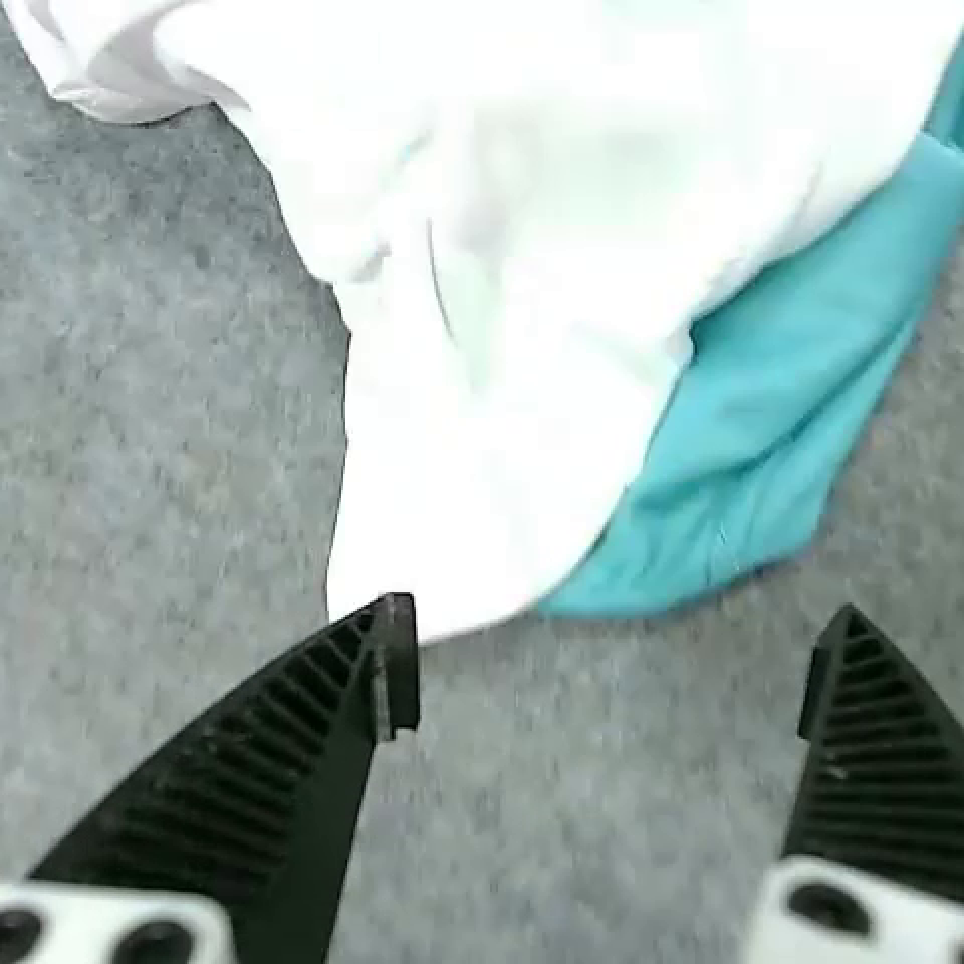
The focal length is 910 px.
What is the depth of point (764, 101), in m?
0.206
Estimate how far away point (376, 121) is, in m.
0.207
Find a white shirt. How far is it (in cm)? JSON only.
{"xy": [495, 242], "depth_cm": 21.4}
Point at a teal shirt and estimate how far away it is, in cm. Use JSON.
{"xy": [796, 422], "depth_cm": 21.3}
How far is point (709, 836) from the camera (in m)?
0.230
